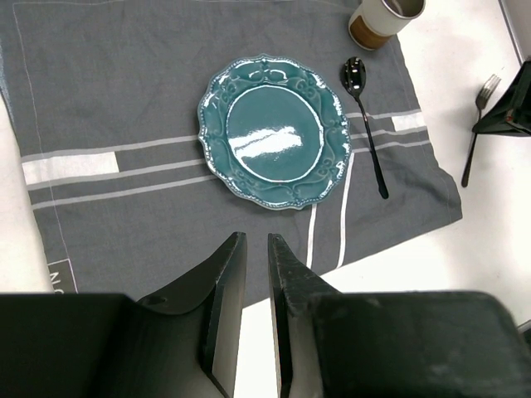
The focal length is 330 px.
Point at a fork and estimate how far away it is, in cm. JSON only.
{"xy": [489, 87], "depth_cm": 56.9}
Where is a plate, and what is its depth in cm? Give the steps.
Location: (275, 140)
Edge pixels: (217, 75), (331, 189)
Size in pixels = sqrt((331 - 217)**2 + (189 - 75)**2) = 161 px
Physical size ~ 20.4 cm
Depth = focal length * physical size / size in pixels = 330 * 20.4 / 161 = 41.8 cm
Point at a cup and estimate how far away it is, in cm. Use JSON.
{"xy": [377, 20], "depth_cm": 44.4}
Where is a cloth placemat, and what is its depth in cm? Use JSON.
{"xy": [104, 84], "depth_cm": 36.4}
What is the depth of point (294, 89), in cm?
43.6
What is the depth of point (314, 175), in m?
0.425
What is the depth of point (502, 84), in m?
0.592
